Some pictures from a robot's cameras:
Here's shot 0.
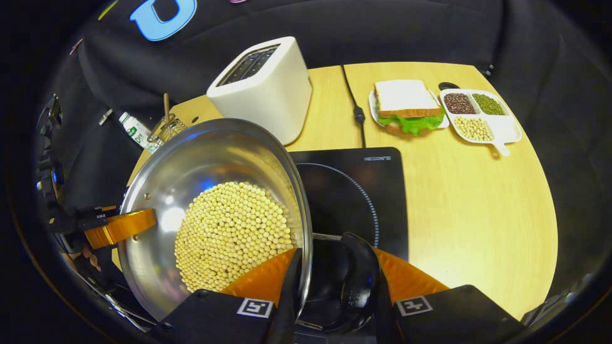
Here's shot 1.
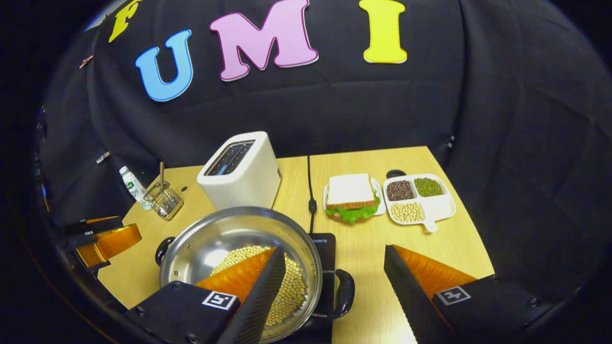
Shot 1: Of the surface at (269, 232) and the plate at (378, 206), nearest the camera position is the surface at (269, 232).
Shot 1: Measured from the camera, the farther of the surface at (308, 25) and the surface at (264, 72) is the surface at (264, 72).
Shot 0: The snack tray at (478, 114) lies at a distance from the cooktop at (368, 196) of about 10.9 inches.
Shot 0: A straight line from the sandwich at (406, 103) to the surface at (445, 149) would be 4.3 inches long.
